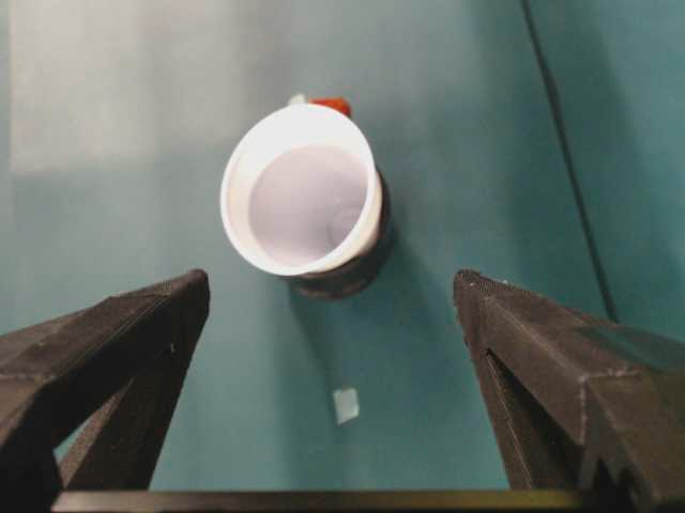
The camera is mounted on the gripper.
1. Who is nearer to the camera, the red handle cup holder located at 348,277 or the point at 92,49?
red handle cup holder located at 348,277
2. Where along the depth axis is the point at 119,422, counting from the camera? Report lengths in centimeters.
9.7
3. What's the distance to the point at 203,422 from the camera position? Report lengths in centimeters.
37.2
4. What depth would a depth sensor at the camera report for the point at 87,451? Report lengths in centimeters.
8.9
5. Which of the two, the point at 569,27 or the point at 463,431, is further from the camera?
point at 569,27
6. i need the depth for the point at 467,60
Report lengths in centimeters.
42.0
